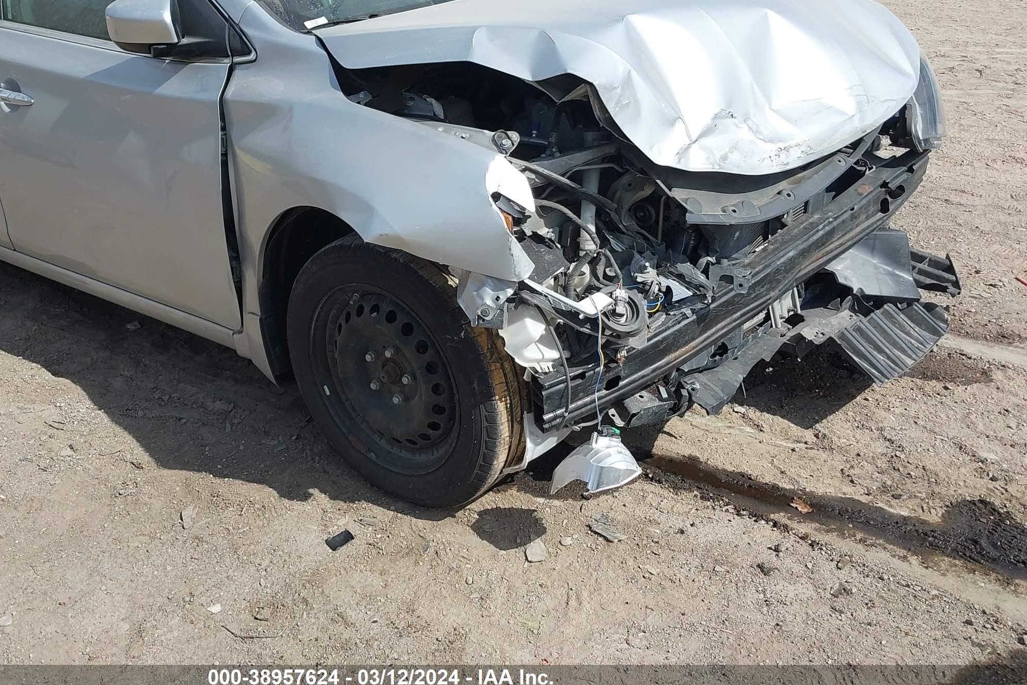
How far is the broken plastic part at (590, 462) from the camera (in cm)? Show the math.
Opposite edges: (551, 494), (626, 447)
Physical span: about 24.0 cm
Apparent span = sqrt((626 - 551)^2 + (494 - 447)^2) = 89 px
Focal length: about 1080 px
Depth = focal length * physical span / apparent span = 1080 * 24.0 / 89 = 291.2 cm
